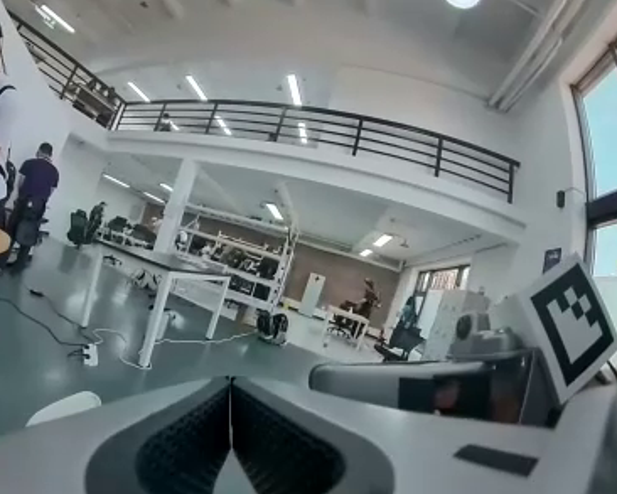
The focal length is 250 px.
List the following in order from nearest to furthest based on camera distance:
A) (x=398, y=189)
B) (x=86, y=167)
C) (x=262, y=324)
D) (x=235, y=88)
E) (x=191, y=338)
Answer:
(x=191, y=338), (x=262, y=324), (x=398, y=189), (x=86, y=167), (x=235, y=88)

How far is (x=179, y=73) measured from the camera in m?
5.220

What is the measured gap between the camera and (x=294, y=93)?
5656 millimetres

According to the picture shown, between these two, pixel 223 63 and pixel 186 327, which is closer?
pixel 186 327

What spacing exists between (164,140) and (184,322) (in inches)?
122.94

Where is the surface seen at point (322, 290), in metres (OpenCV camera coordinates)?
(0.443, 1.280, 7.593)

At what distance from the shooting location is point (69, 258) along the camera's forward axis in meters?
2.932

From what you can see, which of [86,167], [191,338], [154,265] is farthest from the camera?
[86,167]

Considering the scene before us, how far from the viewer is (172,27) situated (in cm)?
422.9

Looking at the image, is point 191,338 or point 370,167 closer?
point 191,338

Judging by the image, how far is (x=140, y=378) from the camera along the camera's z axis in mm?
1199

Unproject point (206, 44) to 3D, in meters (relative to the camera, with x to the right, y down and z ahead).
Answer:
(-1.841, -4.384, 4.325)

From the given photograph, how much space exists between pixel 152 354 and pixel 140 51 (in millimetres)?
6880

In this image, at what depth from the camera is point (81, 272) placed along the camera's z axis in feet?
8.475

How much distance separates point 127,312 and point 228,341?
113.0 cm

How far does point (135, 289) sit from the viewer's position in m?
3.014

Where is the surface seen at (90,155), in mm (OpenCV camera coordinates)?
(-4886, -2281, 4293)

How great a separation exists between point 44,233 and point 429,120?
296.51 inches

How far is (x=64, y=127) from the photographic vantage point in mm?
2153

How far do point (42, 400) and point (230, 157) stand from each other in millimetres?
3629

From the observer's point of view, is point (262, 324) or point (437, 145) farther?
point (437, 145)

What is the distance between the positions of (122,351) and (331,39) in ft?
18.659

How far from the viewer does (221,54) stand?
4.374m
